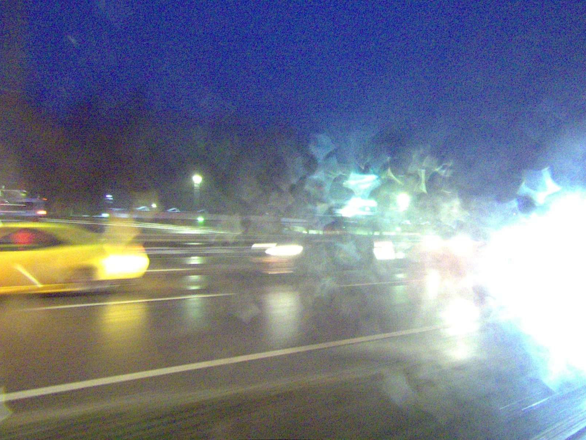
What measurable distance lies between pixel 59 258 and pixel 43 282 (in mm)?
464

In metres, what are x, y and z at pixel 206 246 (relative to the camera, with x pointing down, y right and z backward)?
(1.05, -3.60, -14.81)

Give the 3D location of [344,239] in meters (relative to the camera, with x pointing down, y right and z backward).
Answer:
(0.50, 1.39, -9.71)

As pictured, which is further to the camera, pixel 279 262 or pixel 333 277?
pixel 333 277

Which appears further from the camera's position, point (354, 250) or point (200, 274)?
point (354, 250)

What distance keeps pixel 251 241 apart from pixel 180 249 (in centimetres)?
318

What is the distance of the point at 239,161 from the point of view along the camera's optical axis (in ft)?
104

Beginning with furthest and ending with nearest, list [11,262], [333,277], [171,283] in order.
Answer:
1. [333,277]
2. [171,283]
3. [11,262]

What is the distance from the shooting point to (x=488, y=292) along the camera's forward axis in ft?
9.99

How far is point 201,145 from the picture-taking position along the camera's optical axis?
89.7 feet

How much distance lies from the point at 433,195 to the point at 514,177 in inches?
488

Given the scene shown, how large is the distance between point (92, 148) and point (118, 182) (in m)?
3.49

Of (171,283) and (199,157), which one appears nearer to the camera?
(171,283)

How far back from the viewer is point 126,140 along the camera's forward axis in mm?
24691

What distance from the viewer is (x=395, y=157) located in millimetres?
53874

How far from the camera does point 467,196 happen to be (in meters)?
44.8

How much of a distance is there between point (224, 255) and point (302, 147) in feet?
127

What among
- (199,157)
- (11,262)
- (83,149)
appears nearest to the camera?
(11,262)

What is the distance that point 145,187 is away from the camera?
26.2m

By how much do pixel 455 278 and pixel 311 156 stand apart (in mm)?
47831

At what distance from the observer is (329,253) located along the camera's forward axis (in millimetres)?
9516

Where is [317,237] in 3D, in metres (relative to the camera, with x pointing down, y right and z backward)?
(0.44, 0.63, -9.28)

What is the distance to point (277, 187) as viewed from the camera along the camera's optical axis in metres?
50.7
